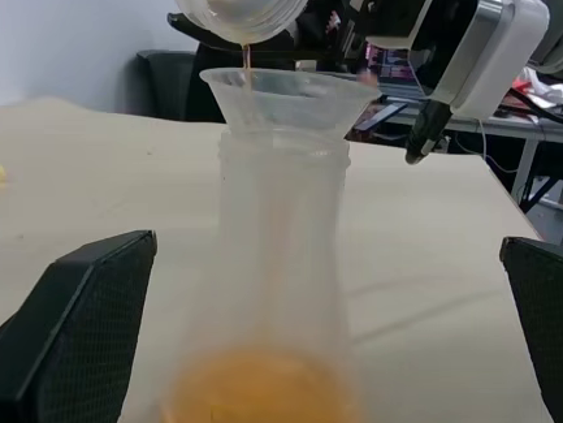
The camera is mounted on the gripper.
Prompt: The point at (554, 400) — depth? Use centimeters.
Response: 8.0

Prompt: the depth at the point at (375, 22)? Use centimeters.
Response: 19.5

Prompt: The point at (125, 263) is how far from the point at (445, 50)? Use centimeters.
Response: 14.9

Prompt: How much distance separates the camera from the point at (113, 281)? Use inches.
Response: 3.1

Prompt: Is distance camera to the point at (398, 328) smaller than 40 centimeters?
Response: yes

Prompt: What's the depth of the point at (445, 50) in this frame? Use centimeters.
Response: 18.6

